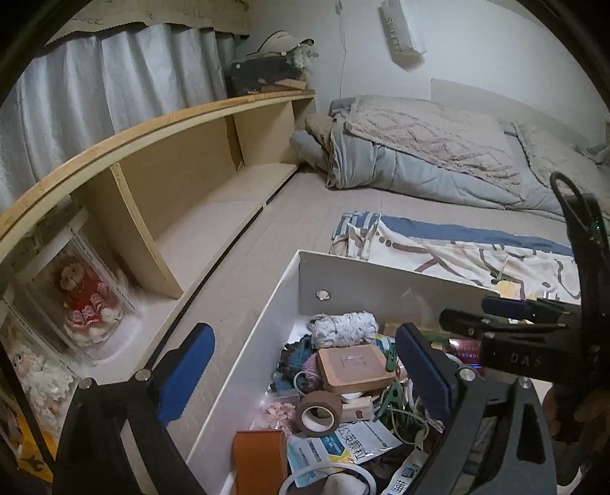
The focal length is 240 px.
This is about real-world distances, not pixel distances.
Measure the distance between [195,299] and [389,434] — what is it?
0.38 meters

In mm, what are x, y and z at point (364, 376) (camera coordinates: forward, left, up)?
(212, -63, -118)

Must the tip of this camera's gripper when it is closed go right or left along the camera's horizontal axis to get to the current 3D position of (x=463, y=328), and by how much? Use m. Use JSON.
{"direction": "right", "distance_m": 0.123}

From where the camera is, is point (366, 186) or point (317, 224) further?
point (366, 186)

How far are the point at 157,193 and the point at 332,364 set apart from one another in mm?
609

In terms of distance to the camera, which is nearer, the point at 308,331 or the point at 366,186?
the point at 308,331

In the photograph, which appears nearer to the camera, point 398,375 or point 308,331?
point 398,375

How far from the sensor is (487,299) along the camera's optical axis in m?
0.18

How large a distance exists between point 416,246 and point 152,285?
0.51m

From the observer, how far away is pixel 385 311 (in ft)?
0.93

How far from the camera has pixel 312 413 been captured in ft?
0.60

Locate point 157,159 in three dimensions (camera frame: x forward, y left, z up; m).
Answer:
(0.510, 0.402, 0.279)

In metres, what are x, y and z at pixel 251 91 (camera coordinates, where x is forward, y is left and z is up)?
(0.800, 0.221, 0.733)

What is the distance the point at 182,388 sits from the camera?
76 millimetres

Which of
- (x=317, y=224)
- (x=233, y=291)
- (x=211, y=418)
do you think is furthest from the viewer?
(x=317, y=224)

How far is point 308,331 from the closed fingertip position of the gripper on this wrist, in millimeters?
190

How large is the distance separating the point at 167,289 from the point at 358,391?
1.094 feet

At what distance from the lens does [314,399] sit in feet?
0.61

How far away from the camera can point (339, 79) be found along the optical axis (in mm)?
860

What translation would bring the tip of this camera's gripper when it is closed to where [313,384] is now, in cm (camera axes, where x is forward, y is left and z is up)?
(9.5, -1.2, -9.7)

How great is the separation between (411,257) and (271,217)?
35.6 centimetres

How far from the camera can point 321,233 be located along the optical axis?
52.6cm

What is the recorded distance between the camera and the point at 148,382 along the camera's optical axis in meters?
0.06

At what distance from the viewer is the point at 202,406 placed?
0.25m

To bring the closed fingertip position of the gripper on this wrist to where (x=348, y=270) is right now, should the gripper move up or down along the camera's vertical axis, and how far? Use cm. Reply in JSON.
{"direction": "up", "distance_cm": 2.4}

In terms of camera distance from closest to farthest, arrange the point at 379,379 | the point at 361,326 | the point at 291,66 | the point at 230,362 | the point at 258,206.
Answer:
the point at 379,379 → the point at 361,326 → the point at 230,362 → the point at 258,206 → the point at 291,66

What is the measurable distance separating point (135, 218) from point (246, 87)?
34.34 inches
